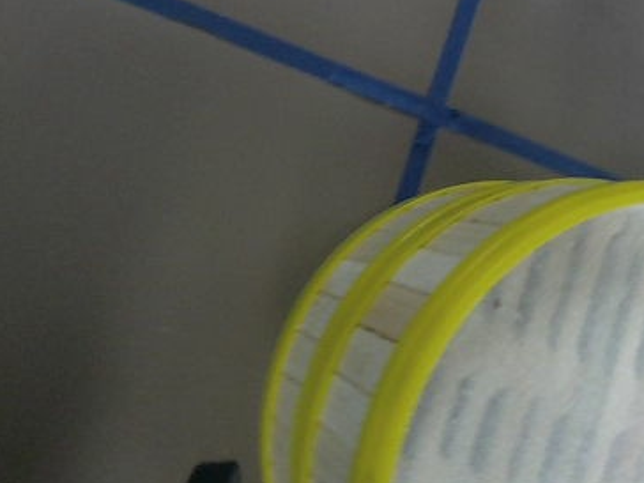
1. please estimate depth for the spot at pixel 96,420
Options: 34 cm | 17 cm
34 cm
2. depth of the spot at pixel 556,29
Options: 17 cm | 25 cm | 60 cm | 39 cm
39 cm
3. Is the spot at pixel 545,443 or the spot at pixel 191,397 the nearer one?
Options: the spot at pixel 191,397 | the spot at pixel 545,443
the spot at pixel 545,443
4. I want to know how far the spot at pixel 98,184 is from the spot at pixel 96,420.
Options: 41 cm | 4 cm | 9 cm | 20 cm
9 cm
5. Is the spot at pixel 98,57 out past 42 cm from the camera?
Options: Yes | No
No
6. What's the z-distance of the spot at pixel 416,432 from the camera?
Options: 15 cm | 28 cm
28 cm
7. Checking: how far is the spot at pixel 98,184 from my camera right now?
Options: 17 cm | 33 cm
33 cm
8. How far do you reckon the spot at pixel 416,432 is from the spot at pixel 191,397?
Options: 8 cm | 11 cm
11 cm
